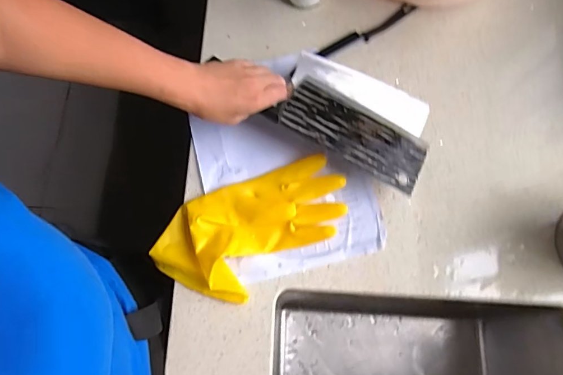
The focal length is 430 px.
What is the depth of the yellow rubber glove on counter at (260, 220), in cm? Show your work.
Endpoints: (168, 276), (326, 158)
Actual span ≈ 23.9 cm
Span in pixels = sqrt((326 - 168)^2 + (276 - 158)^2) = 197 px
Distance from the camera = focal length * actual span / span in pixels = 430 * 23.9 / 197 = 52.2 cm
